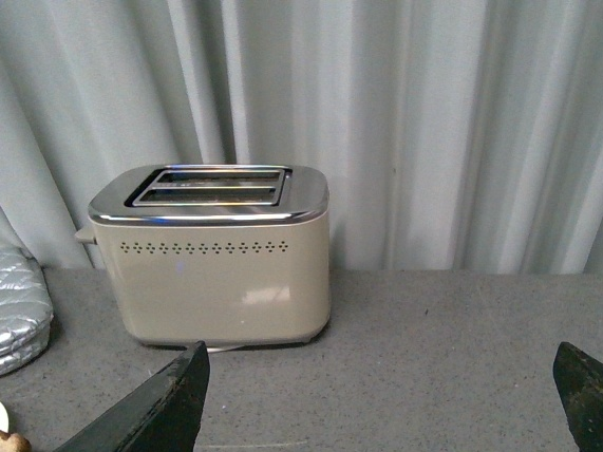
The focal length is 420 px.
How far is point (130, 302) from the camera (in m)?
0.464
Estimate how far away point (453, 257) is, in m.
0.679
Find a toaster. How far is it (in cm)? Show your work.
Location: (215, 270)
Opposite edges: (102, 258), (328, 258)
Size in the image = 328 - 102 = 226 px
Physical size ~ 23.9 cm
Depth = focal length * physical size / size in the image = 420 * 23.9 / 226 = 44.4 cm
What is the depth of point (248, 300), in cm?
46.1
